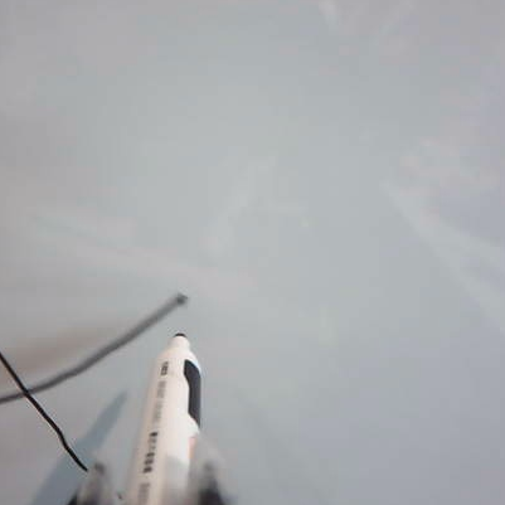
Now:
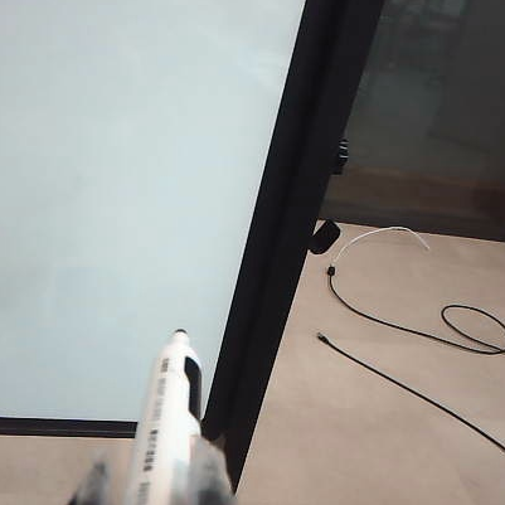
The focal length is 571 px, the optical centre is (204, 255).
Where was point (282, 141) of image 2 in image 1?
out of view
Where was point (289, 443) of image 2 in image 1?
out of view
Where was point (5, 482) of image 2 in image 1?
out of view
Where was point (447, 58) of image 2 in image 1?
out of view
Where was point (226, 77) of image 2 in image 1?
out of view
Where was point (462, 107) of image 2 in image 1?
out of view
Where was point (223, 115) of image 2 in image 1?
out of view
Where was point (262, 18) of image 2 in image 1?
out of view
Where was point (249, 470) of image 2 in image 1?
out of view
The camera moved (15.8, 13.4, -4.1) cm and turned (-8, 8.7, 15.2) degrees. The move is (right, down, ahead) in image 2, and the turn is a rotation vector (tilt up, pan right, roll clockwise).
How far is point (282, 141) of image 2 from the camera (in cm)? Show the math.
Same point in image 1: out of view, so can't triangulate
Depth by eye ≈ 32.5 cm
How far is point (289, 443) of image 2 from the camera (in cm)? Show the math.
Same point in image 1: out of view, so can't triangulate
Depth by eye ≈ 131.6 cm
